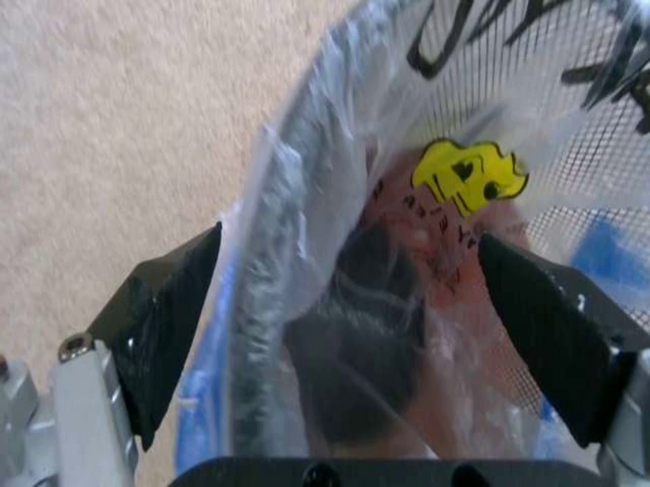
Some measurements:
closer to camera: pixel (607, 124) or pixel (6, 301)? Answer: pixel (607, 124)
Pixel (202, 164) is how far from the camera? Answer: approx. 33.4 cm
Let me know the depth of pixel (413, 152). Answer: approx. 20.2 cm
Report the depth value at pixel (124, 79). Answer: approx. 32.5 cm
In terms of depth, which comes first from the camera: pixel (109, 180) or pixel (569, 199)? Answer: pixel (569, 199)
